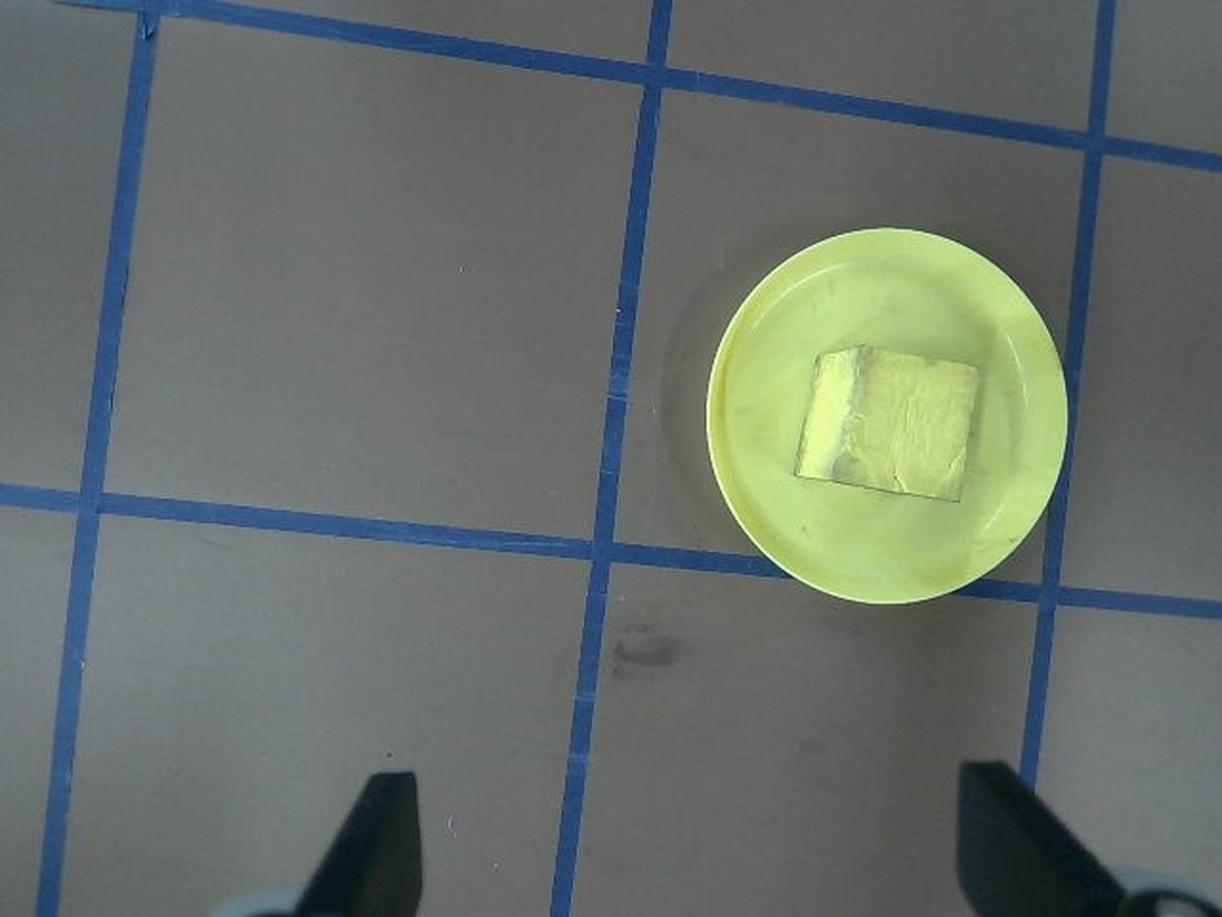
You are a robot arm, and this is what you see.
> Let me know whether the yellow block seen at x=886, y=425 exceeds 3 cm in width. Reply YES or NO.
YES.
